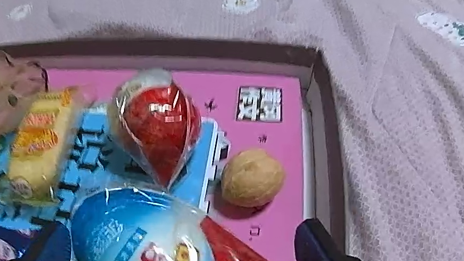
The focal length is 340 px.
### What depth does the camera see the lilac strawberry-print bedspread at [435, 107] at (cm)? Leave out the unit.
21.2

### What's the minimum gripper opening that fits around the walnut at [252, 178] (cm)? Leave out the unit.
3.2

### From where this photo was taken, how far away is the walnut at [252, 178] (cm)? Leave out the unit.
17.0

### What depth would a depth sensor at the camera report for the tray at [323, 189] (cm)? Leave out the unit.
17.8

